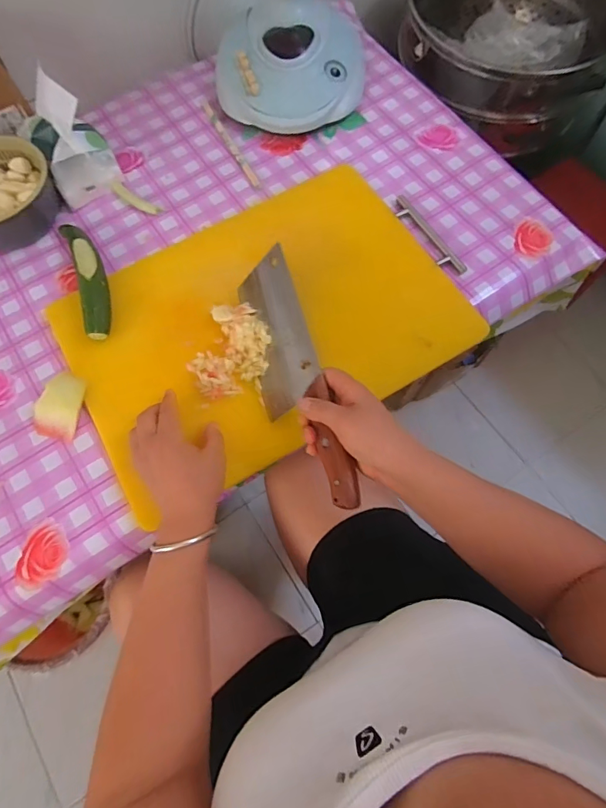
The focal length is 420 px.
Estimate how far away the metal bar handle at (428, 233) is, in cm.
58.2
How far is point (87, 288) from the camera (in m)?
0.538
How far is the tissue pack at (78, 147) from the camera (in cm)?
58.9
